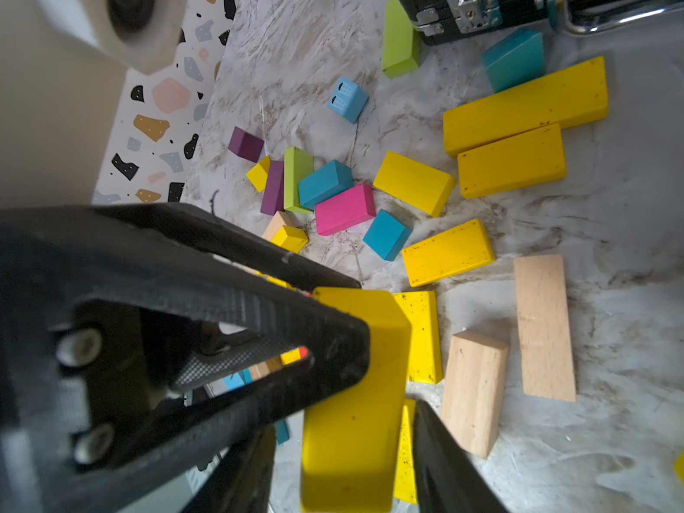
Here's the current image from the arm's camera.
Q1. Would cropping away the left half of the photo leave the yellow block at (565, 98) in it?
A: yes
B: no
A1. A

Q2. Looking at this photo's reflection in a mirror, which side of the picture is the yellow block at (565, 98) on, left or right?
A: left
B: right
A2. A

